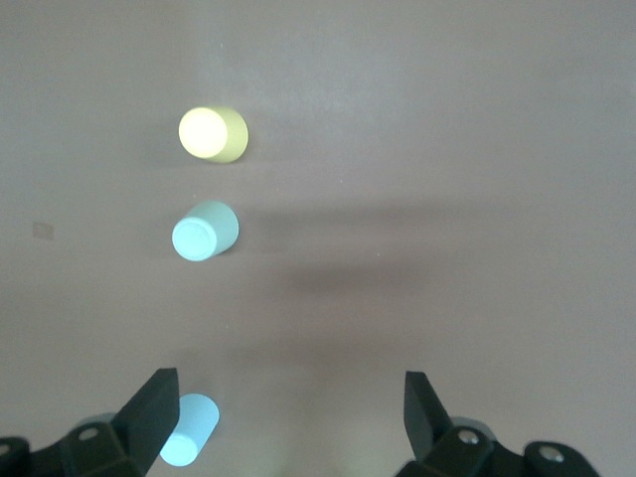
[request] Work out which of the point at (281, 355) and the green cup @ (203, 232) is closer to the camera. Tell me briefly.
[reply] That's the green cup @ (203, 232).
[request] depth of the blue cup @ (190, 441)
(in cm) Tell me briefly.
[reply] It's roughly 52.0 cm from the lens.
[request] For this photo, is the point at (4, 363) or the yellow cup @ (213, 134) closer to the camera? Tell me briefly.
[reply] Should be the yellow cup @ (213, 134).
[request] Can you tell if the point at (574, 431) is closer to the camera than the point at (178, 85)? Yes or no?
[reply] no
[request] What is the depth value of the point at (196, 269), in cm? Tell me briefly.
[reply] The depth is 56.9 cm.
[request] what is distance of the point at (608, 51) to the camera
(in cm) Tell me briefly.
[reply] The depth is 48.6 cm.
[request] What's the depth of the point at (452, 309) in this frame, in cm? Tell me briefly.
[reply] It's about 57.2 cm away.
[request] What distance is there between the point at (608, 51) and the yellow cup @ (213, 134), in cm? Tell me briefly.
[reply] They're about 50.7 cm apart.
